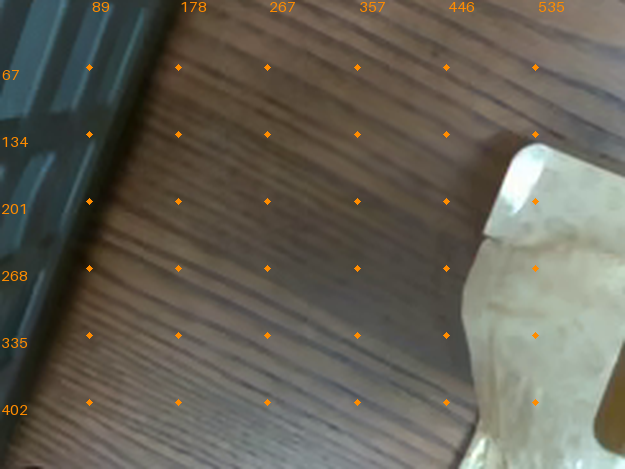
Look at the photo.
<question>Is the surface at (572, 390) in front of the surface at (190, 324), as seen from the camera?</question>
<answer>yes</answer>
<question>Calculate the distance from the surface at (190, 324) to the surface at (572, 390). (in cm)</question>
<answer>roughly 12.7 centimetres</answer>
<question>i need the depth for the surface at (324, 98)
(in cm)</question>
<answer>roughly 25.5 centimetres</answer>
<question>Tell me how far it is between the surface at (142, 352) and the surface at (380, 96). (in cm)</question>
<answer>roughly 11.3 centimetres</answer>
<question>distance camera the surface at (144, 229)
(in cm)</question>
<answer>roughly 27.6 centimetres</answer>
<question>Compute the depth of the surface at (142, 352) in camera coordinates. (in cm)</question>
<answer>roughly 28.3 centimetres</answer>
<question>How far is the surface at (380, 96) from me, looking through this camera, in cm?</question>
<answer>roughly 25.0 centimetres</answer>
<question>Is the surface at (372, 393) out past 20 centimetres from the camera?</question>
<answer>yes</answer>
